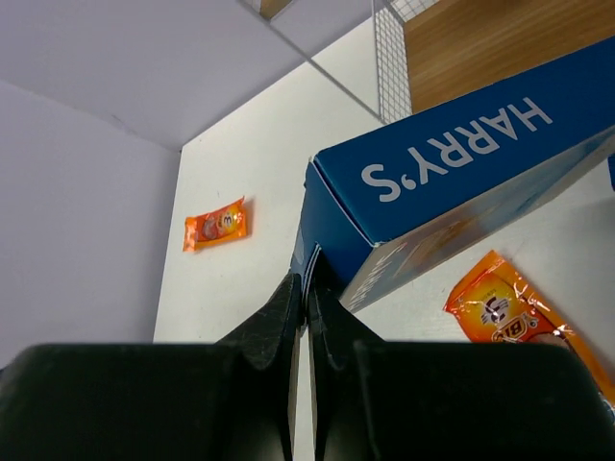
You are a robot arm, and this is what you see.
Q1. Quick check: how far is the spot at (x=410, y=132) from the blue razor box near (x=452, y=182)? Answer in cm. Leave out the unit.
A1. 2.0

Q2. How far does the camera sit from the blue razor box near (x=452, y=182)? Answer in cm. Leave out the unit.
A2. 10.5

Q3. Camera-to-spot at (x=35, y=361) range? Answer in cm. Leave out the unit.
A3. 3.3

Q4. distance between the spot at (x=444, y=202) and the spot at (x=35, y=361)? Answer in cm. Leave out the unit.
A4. 9.5

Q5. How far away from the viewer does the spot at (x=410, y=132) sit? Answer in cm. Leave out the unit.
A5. 11.3

